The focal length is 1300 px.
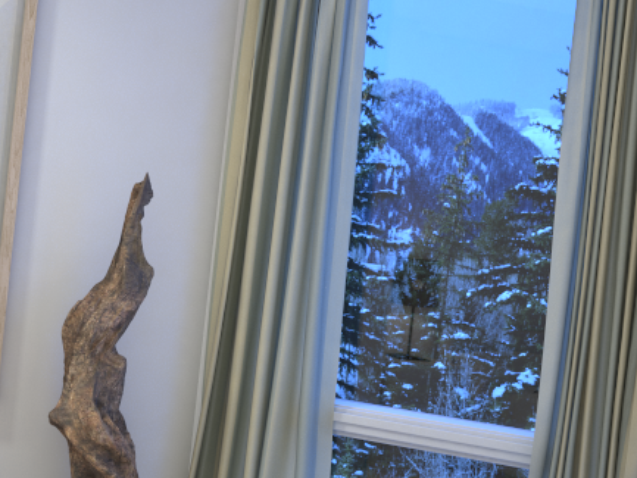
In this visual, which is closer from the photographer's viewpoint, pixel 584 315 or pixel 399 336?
pixel 584 315

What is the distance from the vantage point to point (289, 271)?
3.53 metres

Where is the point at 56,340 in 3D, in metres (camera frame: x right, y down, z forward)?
(-0.72, 0.28, 3.55)

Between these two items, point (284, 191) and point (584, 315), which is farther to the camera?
point (284, 191)

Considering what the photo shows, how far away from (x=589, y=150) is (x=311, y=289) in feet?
2.64

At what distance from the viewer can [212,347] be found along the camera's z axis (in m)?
3.61

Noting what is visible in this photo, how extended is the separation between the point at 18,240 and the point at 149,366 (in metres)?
0.52

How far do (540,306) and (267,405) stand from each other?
78 centimetres

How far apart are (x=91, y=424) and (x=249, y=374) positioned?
51 centimetres

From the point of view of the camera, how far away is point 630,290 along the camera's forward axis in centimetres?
325

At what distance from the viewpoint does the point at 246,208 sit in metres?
3.66

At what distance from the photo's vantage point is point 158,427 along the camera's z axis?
367 cm

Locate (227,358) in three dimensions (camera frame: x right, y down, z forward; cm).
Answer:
(-26, 34, 367)

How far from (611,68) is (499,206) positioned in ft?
1.50

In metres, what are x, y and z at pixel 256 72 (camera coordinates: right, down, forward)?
(-0.17, -0.46, 3.60)

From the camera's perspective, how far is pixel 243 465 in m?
3.61

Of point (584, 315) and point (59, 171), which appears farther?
point (59, 171)

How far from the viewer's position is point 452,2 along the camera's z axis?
140 inches

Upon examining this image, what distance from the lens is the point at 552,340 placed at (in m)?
3.30

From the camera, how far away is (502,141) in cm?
350

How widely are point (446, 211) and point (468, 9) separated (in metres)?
0.54
